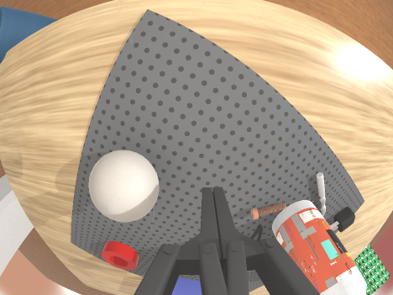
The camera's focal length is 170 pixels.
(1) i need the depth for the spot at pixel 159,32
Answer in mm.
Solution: 102 millimeters.
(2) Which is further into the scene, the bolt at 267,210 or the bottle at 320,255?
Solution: The bolt.
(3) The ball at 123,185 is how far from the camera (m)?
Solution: 0.094 meters.
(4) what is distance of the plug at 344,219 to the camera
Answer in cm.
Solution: 16.5 centimeters.
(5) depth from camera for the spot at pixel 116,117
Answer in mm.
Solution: 127 millimeters.
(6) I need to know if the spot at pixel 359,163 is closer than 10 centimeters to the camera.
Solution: No.
